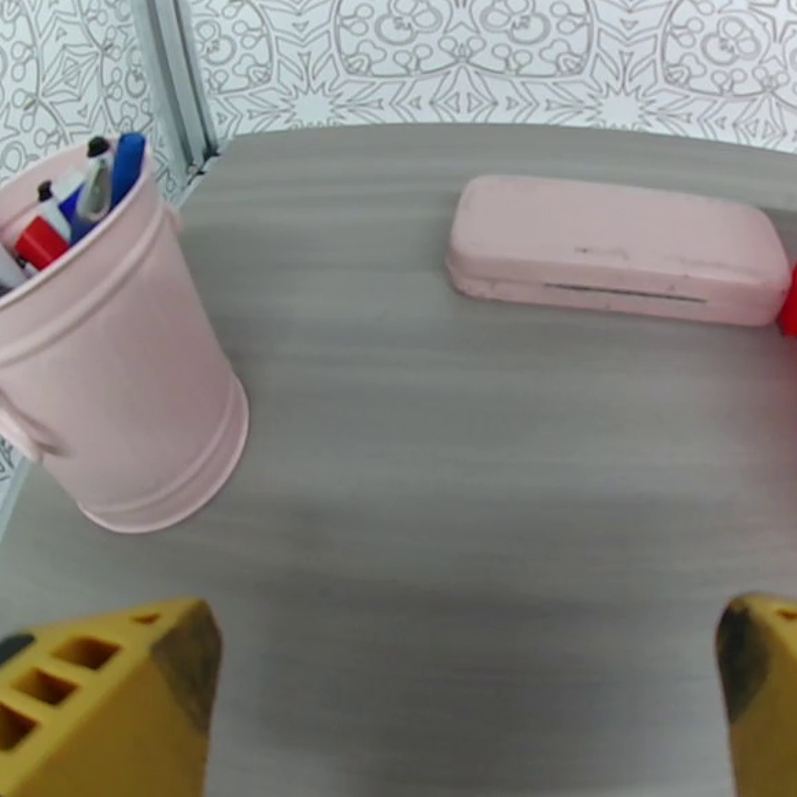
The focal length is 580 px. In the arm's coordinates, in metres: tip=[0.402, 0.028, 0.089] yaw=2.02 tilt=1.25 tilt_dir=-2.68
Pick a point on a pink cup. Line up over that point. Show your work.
Pink cup: at (88, 362)
Where the gripper would land: (466, 711)
Gap right in the picture ≈ -0.102 m
Gap up in the picture ≈ 0.064 m
Picture right, in the arm's axes = (cos(yaw), sin(yaw)) = (cos(2.02), sin(2.02)) = (-0.434, 0.901)
Picture up, in the arm's axes = (-sin(yaw), cos(yaw)) = (-0.901, -0.434)
Move = gap right · picture right + gap up · picture up = -0.102 · (-0.434, 0.901) + 0.064 · (-0.901, -0.434) = (-0.013, -0.120) m
Target = tip + move = (0.402, 0.028) + (-0.013, -0.120) = (0.389, -0.092) m
Distance to move = √((-0.013)² + (-0.120)²) = 0.121 m
Lined up before the move (within 0.02 m)? 0.121 ≥ 0.02, so no
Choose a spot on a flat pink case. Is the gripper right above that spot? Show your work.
Flat pink case: at (622, 250)
Where the gripper would land: (466, 711)
Gap right in the picture ≈ 0.069 m
Gap up in the picture ≈ 0.174 m
Picture right, in the arm's axes = (cos(yaw), sin(yaw)) = (cos(2.02), sin(2.02)) = (-0.434, 0.901)
Picture up, in the arm's axes = (-sin(yaw), cos(yaw)) = (-0.901, -0.434)
Move = gap right · picture right + gap up · picture up = 0.069 · (-0.434, 0.901) + 0.174 · (-0.901, -0.434) = (-0.187, -0.013) m
Target = tip + move = (0.402, 0.028) + (-0.187, -0.013) = (0.215, 0.015) m
Distance to move = √((-0.187)² + (-0.013)²) = 0.187 m
Lined up (within 0.02 m)? 0.187 ≥ 0.02, so no
